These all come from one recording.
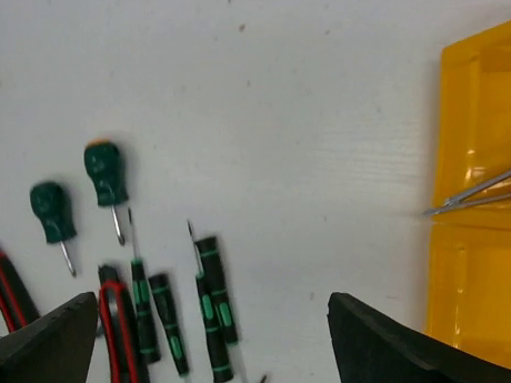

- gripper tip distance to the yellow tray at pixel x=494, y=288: 26.9 cm
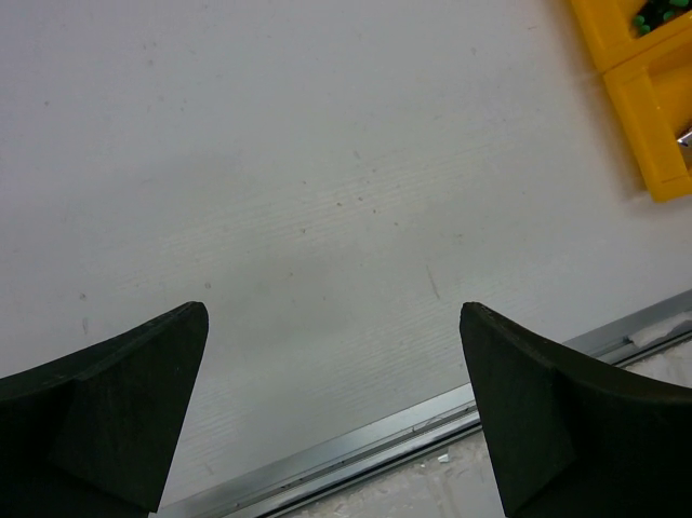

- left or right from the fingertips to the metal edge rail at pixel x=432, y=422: right
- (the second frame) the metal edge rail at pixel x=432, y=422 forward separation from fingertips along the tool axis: 3.4 cm
